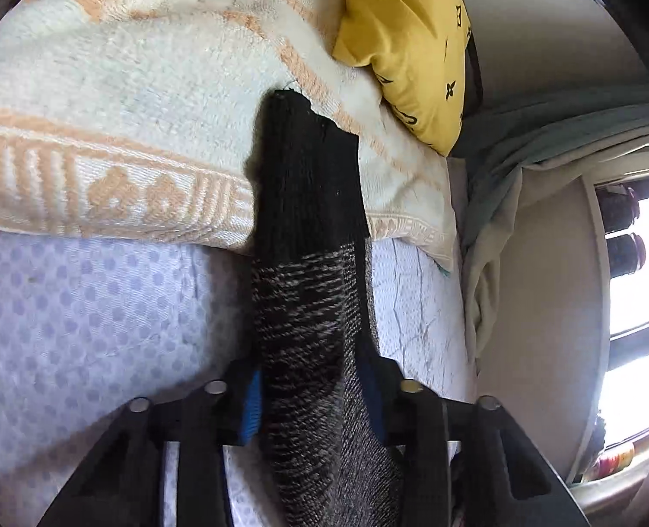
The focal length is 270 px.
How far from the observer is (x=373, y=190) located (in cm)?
21.6

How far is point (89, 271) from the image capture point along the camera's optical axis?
2.26 inches

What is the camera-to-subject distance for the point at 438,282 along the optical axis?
0.443 meters

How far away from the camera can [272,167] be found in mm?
102

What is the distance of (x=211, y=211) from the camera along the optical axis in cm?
7.9

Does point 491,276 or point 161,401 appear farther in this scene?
point 491,276

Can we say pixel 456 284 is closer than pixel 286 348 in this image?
No

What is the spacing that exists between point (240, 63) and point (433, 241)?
0.338 metres

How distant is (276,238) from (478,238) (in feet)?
2.114

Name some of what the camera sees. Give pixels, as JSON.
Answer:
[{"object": "dotted lilac sheet", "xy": [83, 314]}]

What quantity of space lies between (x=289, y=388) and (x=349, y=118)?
6.90 inches

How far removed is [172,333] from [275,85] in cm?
11.3

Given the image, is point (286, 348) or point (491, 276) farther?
point (491, 276)

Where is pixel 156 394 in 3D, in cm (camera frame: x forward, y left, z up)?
(6.9, 5.6, -4.4)

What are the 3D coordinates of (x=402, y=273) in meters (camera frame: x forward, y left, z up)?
(0.293, -0.088, -0.011)

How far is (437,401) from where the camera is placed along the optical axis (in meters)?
0.065

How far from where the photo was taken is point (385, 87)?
192 mm

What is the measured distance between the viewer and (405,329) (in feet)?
0.915
